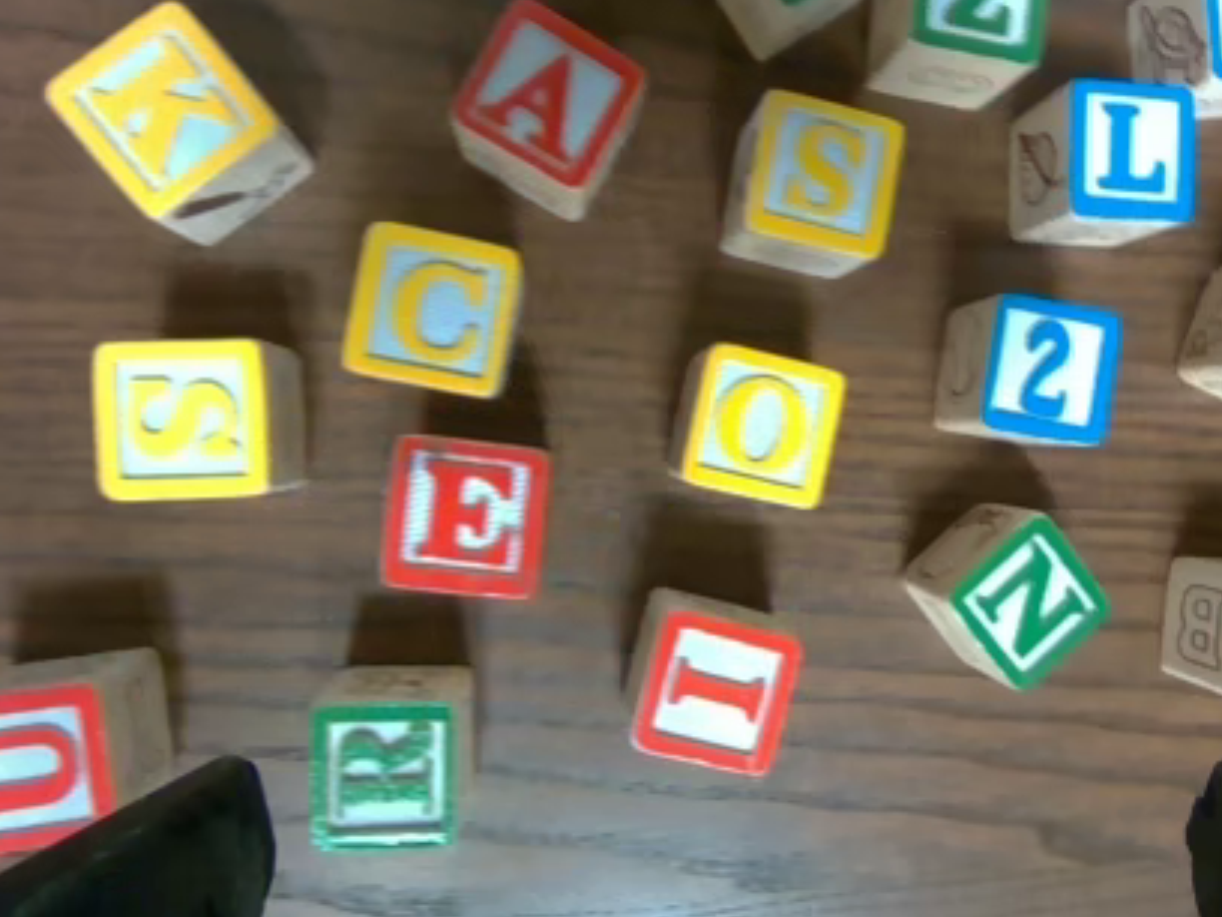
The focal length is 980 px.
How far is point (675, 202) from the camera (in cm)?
22.6
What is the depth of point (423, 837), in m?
0.193
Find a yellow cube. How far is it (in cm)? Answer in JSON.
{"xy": [438, 283], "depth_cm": 18.9}
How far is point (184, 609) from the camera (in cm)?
21.2
